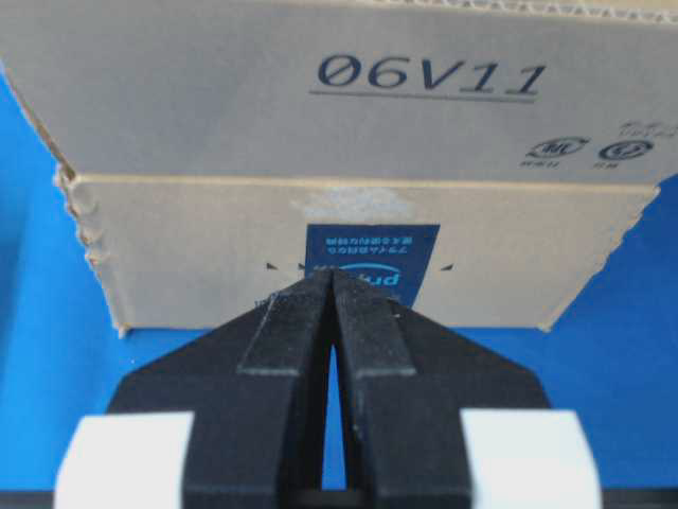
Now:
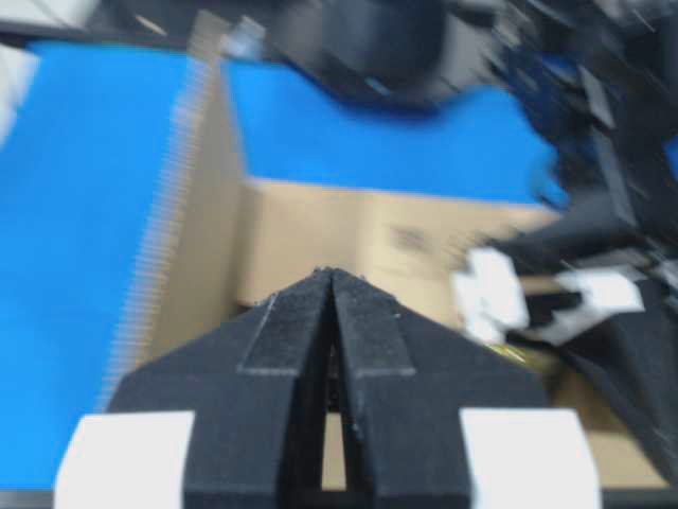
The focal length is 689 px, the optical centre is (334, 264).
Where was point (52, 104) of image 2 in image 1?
out of view
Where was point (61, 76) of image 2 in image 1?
out of view
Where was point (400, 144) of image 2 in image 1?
out of view
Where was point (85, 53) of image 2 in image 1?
out of view
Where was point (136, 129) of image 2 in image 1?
out of view
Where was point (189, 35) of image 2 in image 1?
out of view
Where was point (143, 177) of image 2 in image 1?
out of view
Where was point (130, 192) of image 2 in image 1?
out of view
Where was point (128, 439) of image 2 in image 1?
on the gripper
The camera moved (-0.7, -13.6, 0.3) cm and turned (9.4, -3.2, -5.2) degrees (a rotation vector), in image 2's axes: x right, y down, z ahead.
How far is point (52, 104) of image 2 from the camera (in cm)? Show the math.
Match in image 1: out of view, so can't triangulate
Depth by eye ≈ 64.1 cm
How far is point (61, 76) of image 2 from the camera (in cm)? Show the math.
Match in image 1: out of view, so can't triangulate
Depth by eye ≈ 67.3 cm
